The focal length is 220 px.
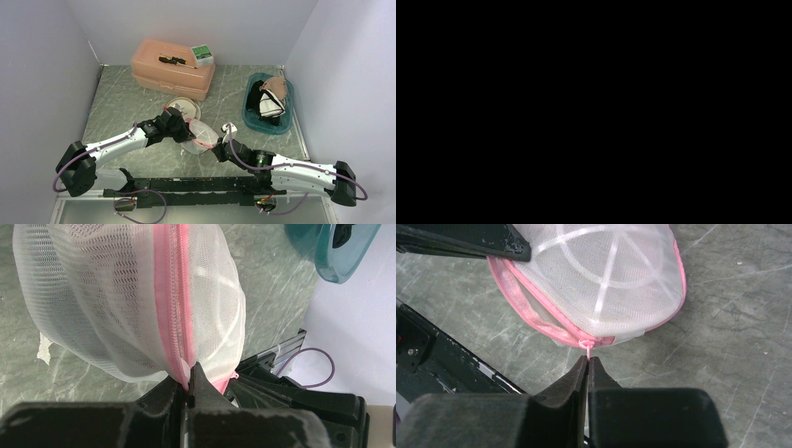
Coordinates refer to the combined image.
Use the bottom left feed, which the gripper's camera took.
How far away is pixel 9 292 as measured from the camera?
0.16 metres

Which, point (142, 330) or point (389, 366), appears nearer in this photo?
point (142, 330)

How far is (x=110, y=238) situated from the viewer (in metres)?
0.09

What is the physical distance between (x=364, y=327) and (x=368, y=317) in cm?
2.7

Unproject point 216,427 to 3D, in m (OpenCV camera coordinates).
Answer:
(0.003, 0.013, 0.032)

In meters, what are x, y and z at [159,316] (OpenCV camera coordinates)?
(-0.018, -0.009, 0.102)

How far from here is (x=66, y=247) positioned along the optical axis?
101mm

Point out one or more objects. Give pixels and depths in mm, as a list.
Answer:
- pink zipper tape [172, 307]: 99 mm

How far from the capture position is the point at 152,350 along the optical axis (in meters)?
0.11

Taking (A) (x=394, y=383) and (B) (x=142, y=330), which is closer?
(B) (x=142, y=330)

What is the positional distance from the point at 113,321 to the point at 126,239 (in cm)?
4.1

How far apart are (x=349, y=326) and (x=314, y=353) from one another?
0.13 m

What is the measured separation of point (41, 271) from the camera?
0.11m

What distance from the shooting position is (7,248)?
0.481 ft

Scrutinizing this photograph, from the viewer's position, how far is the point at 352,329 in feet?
1.88

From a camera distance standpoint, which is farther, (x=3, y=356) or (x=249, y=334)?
(x=249, y=334)

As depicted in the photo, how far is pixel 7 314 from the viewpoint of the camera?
0.16m

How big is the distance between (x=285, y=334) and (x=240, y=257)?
0.32 m
